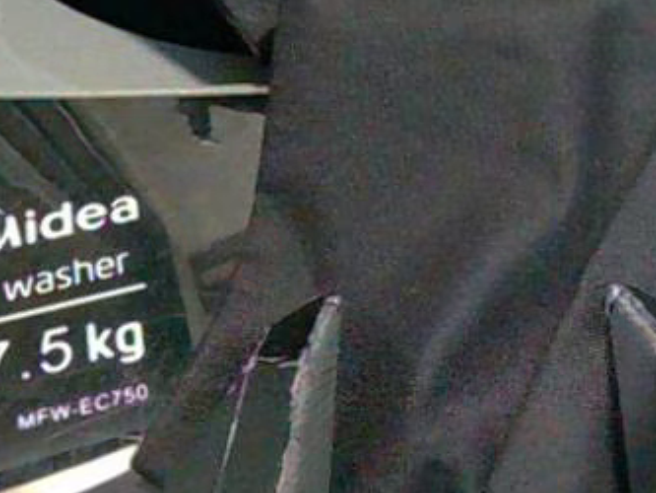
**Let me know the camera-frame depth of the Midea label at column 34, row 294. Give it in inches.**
4.8 inches

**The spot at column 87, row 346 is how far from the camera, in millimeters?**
120 millimeters

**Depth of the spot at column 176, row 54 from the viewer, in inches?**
5.5 inches

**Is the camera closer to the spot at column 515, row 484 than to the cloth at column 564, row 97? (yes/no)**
yes

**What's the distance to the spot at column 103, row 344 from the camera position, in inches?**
4.7 inches

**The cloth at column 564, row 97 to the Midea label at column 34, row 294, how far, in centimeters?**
8.4 centimeters

